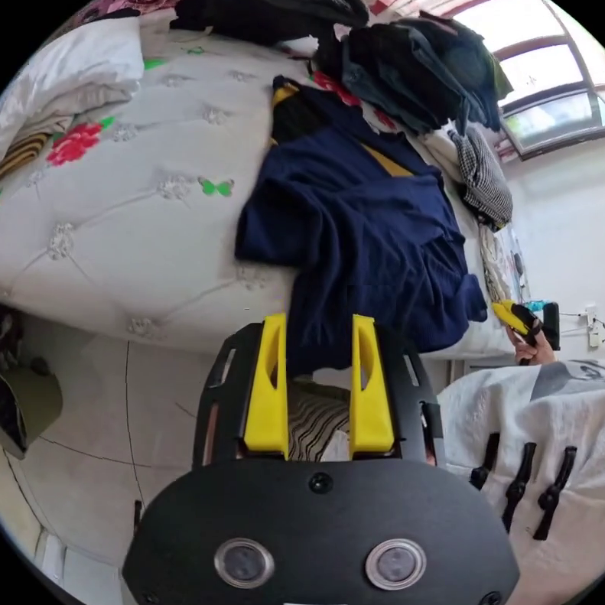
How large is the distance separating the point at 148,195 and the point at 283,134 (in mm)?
178

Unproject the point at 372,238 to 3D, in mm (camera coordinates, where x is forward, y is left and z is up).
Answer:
(252, -85, 81)

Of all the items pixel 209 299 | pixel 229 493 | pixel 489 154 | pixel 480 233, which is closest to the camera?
pixel 229 493

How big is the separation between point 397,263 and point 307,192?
150mm

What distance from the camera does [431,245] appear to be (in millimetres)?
338

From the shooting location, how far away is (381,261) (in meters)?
0.258

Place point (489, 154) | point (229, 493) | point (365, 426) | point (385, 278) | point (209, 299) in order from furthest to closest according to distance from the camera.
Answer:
point (489, 154)
point (385, 278)
point (209, 299)
point (365, 426)
point (229, 493)

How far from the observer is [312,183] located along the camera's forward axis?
0.227m

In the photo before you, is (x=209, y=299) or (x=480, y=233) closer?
(x=209, y=299)

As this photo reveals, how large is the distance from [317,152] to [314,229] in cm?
13.2

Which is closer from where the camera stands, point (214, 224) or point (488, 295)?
point (214, 224)

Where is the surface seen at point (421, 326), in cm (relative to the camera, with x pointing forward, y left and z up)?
(28.5, -17.5, -3.4)

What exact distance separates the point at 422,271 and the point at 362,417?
294mm

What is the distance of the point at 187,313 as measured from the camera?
0.532ft

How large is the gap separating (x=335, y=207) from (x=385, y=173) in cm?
17.9

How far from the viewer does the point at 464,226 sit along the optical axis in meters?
0.519

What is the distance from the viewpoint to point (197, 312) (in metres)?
0.166

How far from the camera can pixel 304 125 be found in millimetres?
248

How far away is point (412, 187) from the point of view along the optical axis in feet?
1.137

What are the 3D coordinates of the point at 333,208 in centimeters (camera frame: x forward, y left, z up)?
(22.7, -3.3, 10.6)

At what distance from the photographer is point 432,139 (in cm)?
44.8

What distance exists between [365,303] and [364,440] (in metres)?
0.190
